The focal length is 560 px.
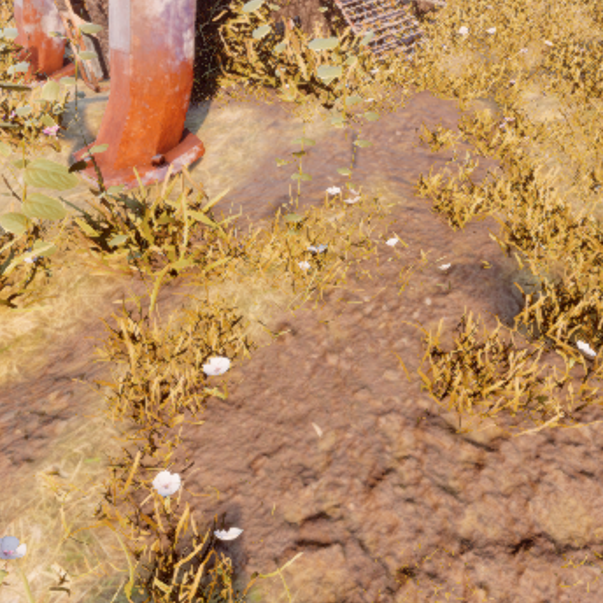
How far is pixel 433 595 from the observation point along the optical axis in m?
4.31

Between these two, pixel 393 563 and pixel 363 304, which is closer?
pixel 393 563

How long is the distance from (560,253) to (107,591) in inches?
240

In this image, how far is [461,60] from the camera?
515 inches

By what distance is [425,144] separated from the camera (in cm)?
1030

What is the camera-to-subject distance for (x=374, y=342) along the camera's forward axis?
6350 millimetres

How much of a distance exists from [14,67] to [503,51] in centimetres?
1058

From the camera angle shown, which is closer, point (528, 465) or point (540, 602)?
point (540, 602)

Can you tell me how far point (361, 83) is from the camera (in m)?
11.1

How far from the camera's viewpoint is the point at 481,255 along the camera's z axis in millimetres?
7296

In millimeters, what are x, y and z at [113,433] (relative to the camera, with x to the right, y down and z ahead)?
(-1848, 1271, 5612)

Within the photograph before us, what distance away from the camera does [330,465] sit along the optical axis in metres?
5.33

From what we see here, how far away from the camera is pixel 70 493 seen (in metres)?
5.09

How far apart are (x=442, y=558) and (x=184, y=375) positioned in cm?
294

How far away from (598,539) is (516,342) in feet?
6.77

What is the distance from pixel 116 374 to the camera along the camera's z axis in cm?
644

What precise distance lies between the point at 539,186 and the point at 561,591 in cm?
534

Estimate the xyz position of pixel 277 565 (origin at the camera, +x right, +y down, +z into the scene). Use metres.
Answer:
(-0.19, 2.06, 4.63)

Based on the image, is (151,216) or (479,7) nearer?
(151,216)

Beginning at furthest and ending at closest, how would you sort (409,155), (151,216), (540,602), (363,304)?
(409,155), (151,216), (363,304), (540,602)

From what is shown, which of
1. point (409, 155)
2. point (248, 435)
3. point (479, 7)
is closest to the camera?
point (248, 435)

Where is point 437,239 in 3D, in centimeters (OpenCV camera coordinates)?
(186, -88, 767)

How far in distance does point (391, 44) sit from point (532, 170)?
6558 mm
